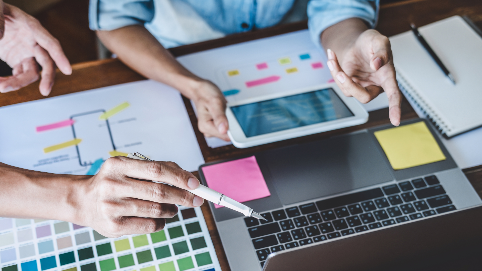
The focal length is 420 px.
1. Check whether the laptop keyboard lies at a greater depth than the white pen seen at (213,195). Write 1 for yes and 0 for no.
1
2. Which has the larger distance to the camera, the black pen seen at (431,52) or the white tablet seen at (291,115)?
the black pen
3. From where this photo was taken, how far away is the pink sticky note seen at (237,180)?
561 mm
